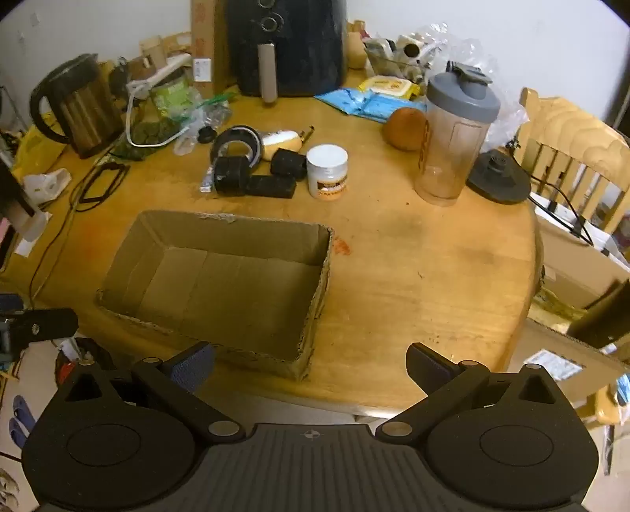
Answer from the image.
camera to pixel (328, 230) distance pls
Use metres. 0.277 metres.
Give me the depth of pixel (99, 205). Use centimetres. 44.2 centimetres.
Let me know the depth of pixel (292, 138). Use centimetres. 43.0 centimetres.
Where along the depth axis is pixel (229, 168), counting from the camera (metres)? 0.371 metres.
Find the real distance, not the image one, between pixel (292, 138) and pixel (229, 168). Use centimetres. 12.1 centimetres.
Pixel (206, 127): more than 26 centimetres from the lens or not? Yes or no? Yes.
